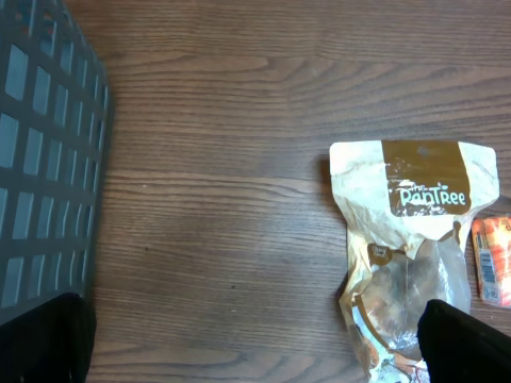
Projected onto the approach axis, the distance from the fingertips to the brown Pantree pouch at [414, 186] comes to 178 mm.
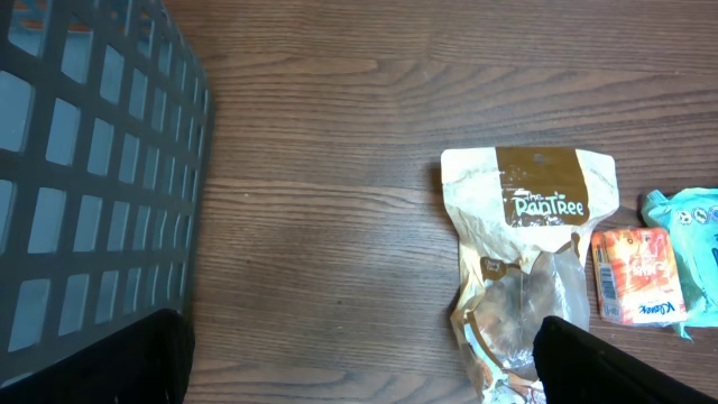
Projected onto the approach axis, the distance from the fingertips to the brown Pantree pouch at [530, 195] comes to 178 mm.
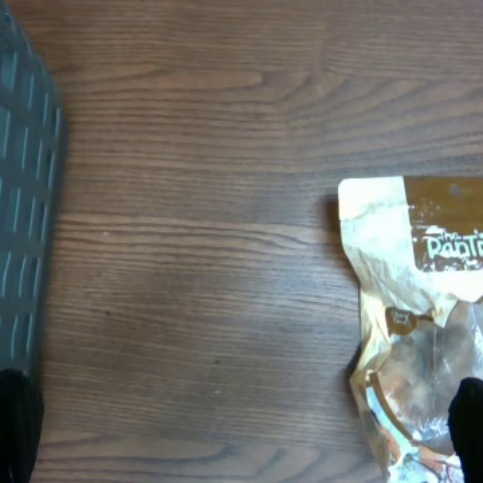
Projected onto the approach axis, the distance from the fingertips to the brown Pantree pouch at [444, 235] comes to 178 mm.
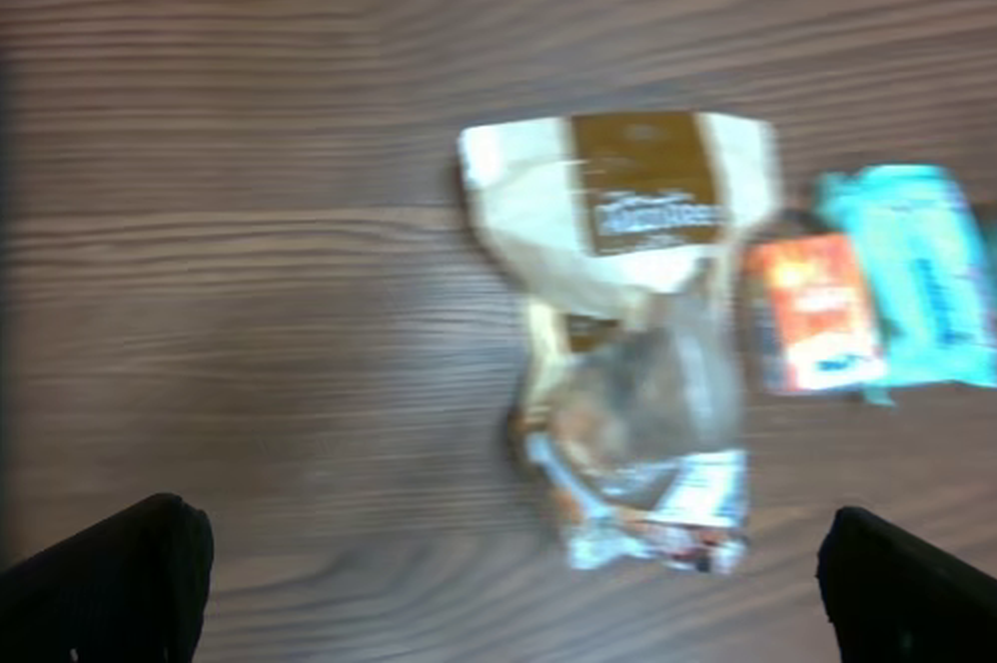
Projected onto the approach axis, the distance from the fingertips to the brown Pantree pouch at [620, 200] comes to 198 mm.
